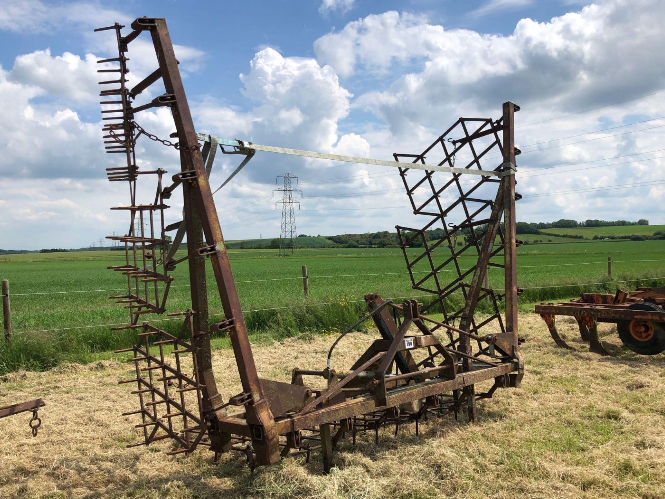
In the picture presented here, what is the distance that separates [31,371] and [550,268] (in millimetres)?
26145

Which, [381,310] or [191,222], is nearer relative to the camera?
[191,222]

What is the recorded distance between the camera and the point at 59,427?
5805mm

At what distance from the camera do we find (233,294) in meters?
3.62

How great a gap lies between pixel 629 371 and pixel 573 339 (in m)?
2.43

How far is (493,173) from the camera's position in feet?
19.1

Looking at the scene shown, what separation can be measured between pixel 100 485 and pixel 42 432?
5.99 feet

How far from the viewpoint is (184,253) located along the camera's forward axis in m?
4.63

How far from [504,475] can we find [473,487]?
1.10 ft

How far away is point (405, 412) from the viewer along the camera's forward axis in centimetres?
532

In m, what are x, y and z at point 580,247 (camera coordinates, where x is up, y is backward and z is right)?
(0.18, -56.89, 26.78)

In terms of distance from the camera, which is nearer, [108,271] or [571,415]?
[571,415]

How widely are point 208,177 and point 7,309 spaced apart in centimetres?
750

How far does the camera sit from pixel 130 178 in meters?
4.24

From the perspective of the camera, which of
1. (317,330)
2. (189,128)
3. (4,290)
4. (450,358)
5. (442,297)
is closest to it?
(189,128)

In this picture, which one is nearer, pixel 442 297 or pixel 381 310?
pixel 381 310

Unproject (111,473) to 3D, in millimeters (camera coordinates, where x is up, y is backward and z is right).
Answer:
(-1899, -4481, -1872)

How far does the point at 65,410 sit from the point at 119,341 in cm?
372

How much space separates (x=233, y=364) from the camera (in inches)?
348

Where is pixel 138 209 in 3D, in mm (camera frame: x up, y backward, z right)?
(320, -4232, -1545)

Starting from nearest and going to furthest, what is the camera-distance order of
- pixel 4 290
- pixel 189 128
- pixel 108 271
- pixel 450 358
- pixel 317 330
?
pixel 189 128 < pixel 450 358 < pixel 4 290 < pixel 317 330 < pixel 108 271

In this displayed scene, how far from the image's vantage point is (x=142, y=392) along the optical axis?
13.8 ft

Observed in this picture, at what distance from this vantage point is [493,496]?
376 centimetres
